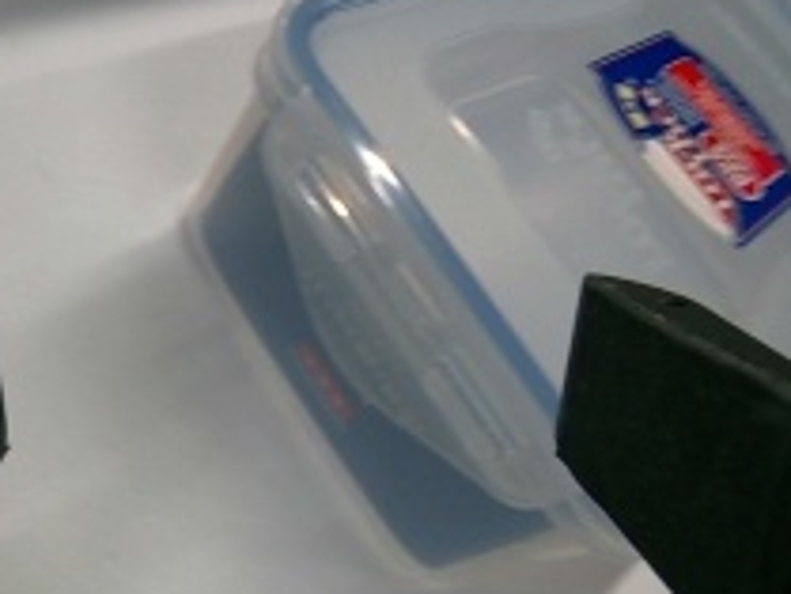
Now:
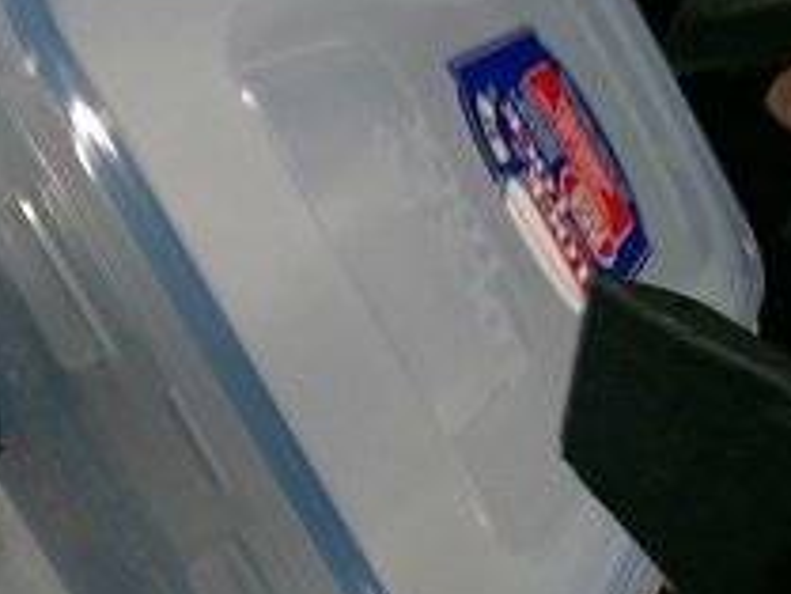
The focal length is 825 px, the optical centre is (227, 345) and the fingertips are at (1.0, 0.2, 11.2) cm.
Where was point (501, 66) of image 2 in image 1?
[641, 62]
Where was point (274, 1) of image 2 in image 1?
[464, 38]
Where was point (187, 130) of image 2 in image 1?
[409, 118]
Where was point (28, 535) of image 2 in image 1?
[309, 420]
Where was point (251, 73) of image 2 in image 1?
[443, 87]
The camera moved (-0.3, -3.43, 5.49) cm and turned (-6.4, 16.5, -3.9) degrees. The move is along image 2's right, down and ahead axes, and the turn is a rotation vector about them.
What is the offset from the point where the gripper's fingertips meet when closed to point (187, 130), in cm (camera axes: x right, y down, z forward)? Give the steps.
Match in image 1: (409, 118)
Lens distortion: small
Without the rotation = (409, 118) rotated by (6.4, -16.5, 3.9) degrees = (189, 27)
Parallax in y = 27 − 130 = -103 px
Pixels from centre = 27 − 345 = -318 px
Depth = (focal length × move down − pixels from centre × move ahead) ÷ parallax = (825 × (-3.43) − (-318) × 5.49) ÷ (-103) = (-2829.75 − (-1745.82)) ÷ (-103) = -1083.93 ÷ (-103) = 10.5 cm
Right of the camera = (x − centre x) × depth ÷ focal length = (187 − 227) × 10.5 ÷ 825 = -0.5 cm
Down from the camera = (y − centre y) × depth ÷ focal length = (130 − 345) × 10.5 ÷ 825 = -2.7 cm
Offset = (right, down, depth) − fingertips = (-0.5, -2.7, 10.5) − (1.0, 0.2, 11.2) = (-1.5, -2.9, -0.7) cm
Is that point where the fingertips would close? no
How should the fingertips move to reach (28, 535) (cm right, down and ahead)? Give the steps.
Match in image 1: (309, 420)
Lens distortion: small
Without the rotation = (309, 420) rotated by (6.4, -16.5, 3.9) degrees = (67, 325)
Parallax in y = 325 − 535 = -210 px
Pixels from centre = 325 − 345 = -20 px
Depth = (focal length × move down − pixels from centre × move ahead) ÷ parallax = (825 × (-3.43) − (-20) × 5.49) ÷ (-210) = (-2829.75 − (-109.8)) ÷ (-210) = -2719.95 ÷ (-210) = 13.0 cm
Right of the camera = (x − centre x) × depth ÷ focal length = (28 − 227) × 13.0 ÷ 825 = -3.1 cm
Down from the camera = (y − centre y) × depth ÷ focal length = (535 − 345) × 13.0 ÷ 825 = 3.0 cm
Offset = (right, down, depth) − fingertips = (-3.1, 3.0, 13.0) − (1.0, 0.2, 11.2) = (-4.1, 2.8, 1.8) cm
Is that point where the fingertips would close? no
